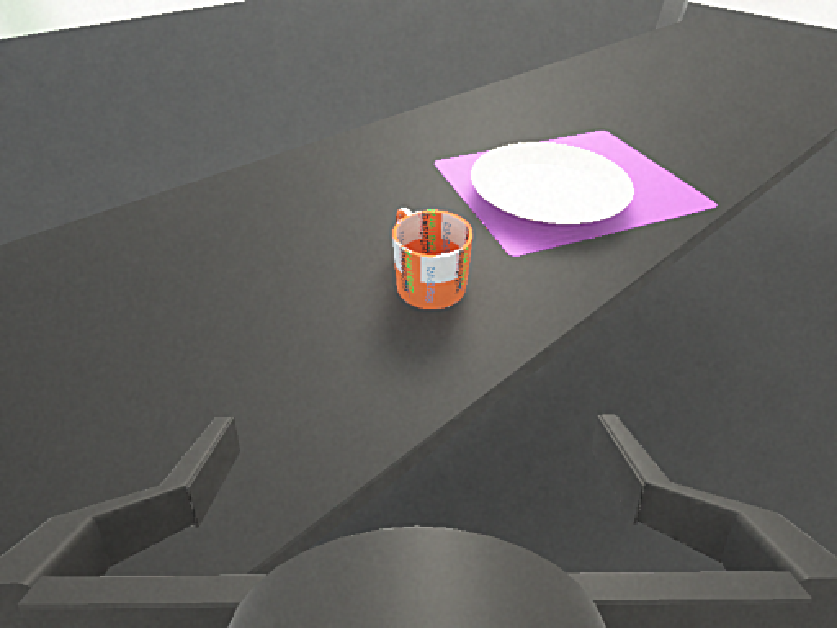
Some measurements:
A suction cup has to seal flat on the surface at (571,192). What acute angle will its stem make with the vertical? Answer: 0 degrees.
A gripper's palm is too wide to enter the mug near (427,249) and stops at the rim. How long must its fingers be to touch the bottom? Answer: 2.6 inches.
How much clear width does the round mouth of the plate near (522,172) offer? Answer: 8.2 inches.
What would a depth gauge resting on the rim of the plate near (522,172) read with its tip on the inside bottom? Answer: 0.8 inches.
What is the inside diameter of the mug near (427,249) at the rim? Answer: 2.8 inches.
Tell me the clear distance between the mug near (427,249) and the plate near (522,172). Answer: 4.0 inches.
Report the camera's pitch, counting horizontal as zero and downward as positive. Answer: 46 degrees.
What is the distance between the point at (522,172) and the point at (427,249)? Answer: 9.6 inches.
